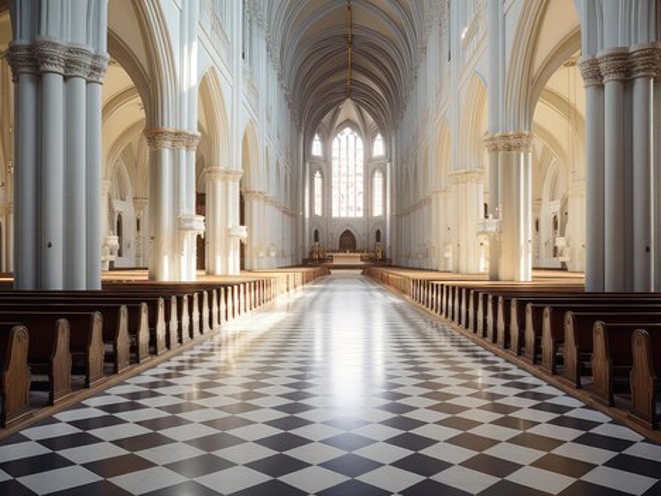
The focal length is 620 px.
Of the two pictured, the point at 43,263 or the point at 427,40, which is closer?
the point at 43,263

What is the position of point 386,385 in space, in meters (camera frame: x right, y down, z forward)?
(0.63, 1.55, 7.06)

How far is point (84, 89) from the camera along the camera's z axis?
37.9 feet

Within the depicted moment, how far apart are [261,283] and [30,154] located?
27.9ft

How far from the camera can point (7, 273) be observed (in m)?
25.0

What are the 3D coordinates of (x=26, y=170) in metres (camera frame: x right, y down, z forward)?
(-5.33, -1.36, 11.07)

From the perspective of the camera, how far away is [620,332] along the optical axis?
236 inches

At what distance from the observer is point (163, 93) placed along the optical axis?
17198mm

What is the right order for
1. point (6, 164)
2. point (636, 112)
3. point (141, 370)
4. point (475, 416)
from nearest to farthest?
point (475, 416) → point (141, 370) → point (636, 112) → point (6, 164)

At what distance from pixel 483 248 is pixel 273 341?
1678cm

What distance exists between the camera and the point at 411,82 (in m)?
41.5

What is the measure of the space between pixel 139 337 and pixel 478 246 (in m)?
19.1

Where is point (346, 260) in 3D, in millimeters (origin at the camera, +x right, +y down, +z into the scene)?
(1522, 1184, 58043)

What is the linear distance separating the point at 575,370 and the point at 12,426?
5418 mm

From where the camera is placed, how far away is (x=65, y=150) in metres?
11.4

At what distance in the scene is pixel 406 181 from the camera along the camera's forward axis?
4647 centimetres

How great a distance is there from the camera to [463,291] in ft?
40.5

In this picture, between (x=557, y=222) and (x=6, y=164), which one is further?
(x=557, y=222)

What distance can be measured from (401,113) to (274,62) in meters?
14.5

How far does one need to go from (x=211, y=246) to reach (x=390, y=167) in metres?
37.4

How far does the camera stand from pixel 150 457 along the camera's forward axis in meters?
4.54

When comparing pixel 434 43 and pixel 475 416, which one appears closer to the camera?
pixel 475 416

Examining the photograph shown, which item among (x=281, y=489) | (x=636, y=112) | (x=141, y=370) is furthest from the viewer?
(x=636, y=112)
